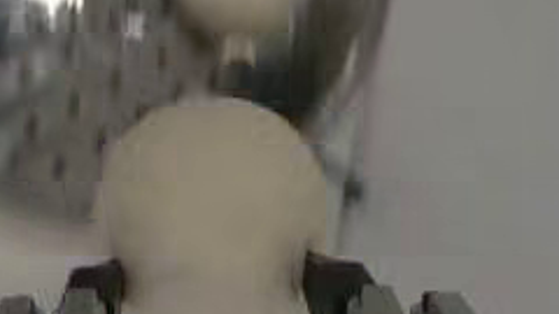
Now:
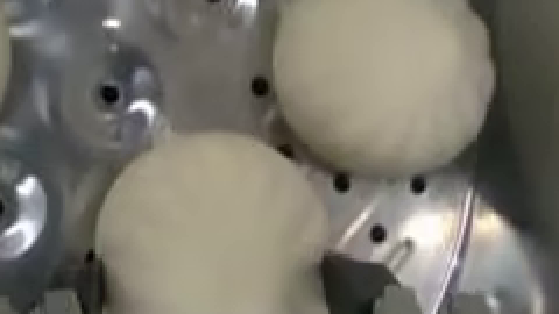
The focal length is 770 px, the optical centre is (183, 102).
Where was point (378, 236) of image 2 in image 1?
[215, 73]
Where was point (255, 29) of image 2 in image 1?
out of view
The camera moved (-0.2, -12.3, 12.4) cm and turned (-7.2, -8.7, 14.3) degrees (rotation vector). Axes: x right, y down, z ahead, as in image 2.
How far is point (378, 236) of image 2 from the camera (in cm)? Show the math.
Same point in image 1: (215, 73)
Lens distortion: small
Without the rotation = (215, 73) rotated by (7.2, 8.7, -14.3) degrees = (313, -48)
Shift in y = -48 − 236 = -284 px
Pixels from centre = -48 − 102 = -150 px
Depth = (focal length × move down − pixels from centre × move ahead) / shift = (770 × (-12.3) − (-150) × 12.4) / (-284) = (-9471 − (-1860)) / (-284) = -7611 / (-284) = 26.8 cm
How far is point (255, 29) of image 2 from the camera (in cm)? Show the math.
Same point in image 1: out of view, so can't triangulate
Estimated depth ≈ 26.7 cm
